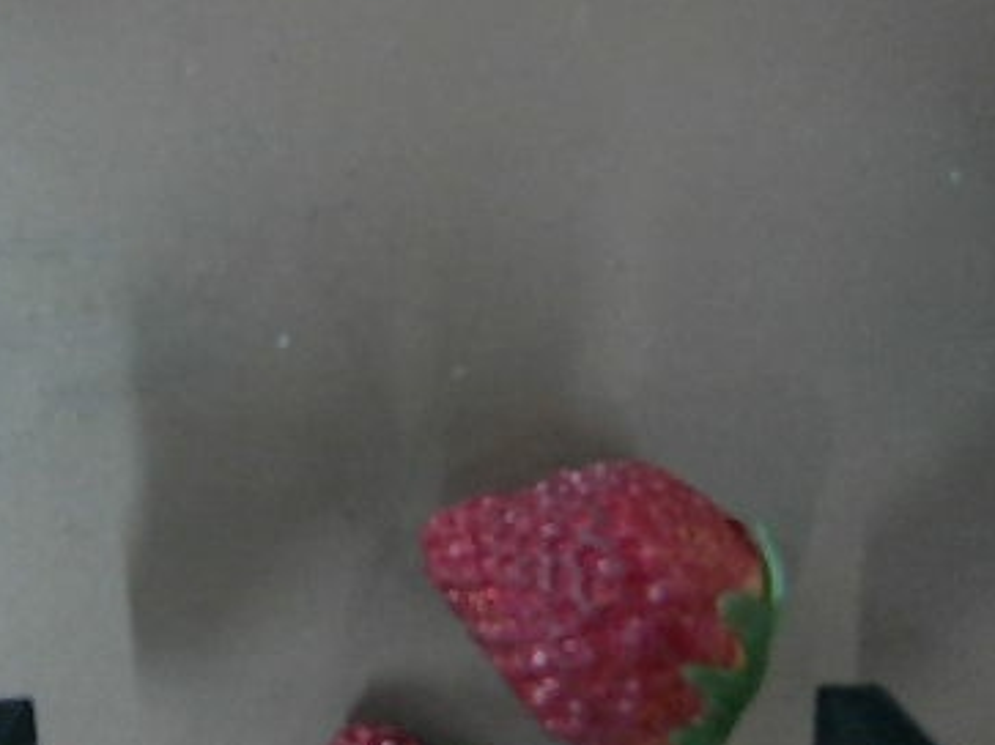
The estimated width of the strawberry at 620,601 is 1 in.
